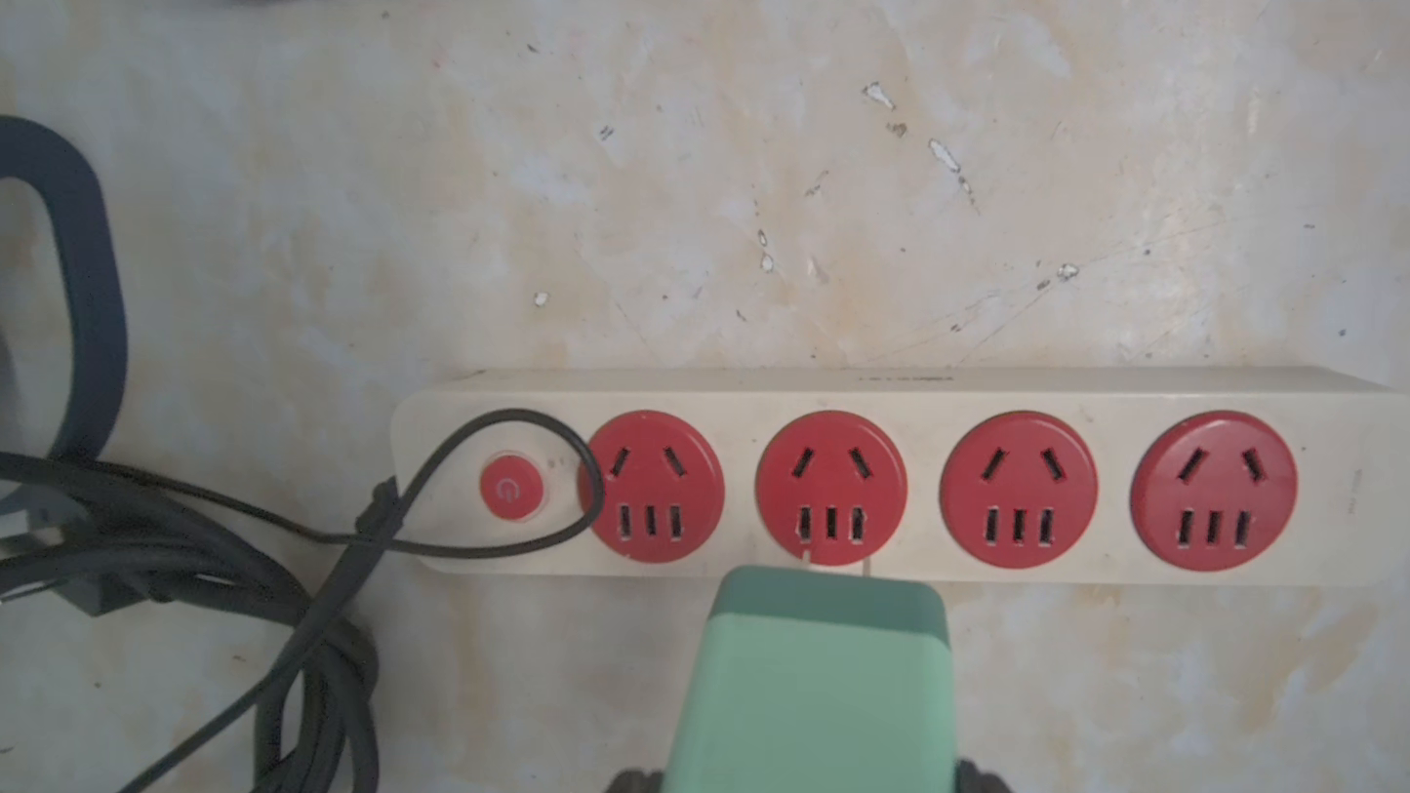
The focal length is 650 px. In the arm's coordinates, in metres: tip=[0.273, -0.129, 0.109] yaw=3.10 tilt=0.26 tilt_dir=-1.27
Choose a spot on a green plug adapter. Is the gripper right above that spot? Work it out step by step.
Green plug adapter: at (808, 713)
Going straight down, the gripper lands at: (786, 787)
Gap right in the picture ≈ 0.003 m
Gap up in the picture ≈ 0.013 m
Picture right, in the arm's axes = (cos(yaw), sin(yaw)) = (cos(3.10), sin(3.10)) = (-0.999, 0.042)
Picture up, in the arm's axes = (-sin(yaw), cos(yaw)) = (-0.042, -0.999)
Move = gap right × picture right + gap up × picture up = 0.003 × (-0.999, 0.042) + 0.013 × (-0.042, -0.999) = (-0.004, -0.013) m
Goal = tip + move = (0.273, -0.129) + (-0.004, -0.013) = (0.269, -0.142) m
Length of the move = √((-0.004)² + (-0.013)²) = 0.014 m
Lined up (within 0.02 m)? 0.014 < 0.02, so yes
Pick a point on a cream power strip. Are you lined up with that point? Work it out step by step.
Cream power strip: at (1350, 488)
Going straight down, the gripper lands at: (786, 787)
Gap right in the picture ≈ 0.125 m
Gap up in the picture ≈ 0.020 m
Picture right, in the arm's axes = (cos(yaw), sin(yaw)) = (cos(3.10), sin(3.10)) = (-0.999, 0.042)
Picture up, in the arm's axes = (-sin(yaw), cos(yaw)) = (-0.042, -0.999)
Move = gap right × picture right + gap up × picture up = 0.125 × (-0.999, 0.042) + 0.020 × (-0.042, -0.999) = (-0.126, -0.015) m
Goal = tip + move = (0.273, -0.129) + (-0.126, -0.015) = (0.147, -0.144) m
Length of the move = √((-0.126)² + (-0.015)²) = 0.127 m
Lined up (within 0.02 m)? 0.127 ≥ 0.02, so no
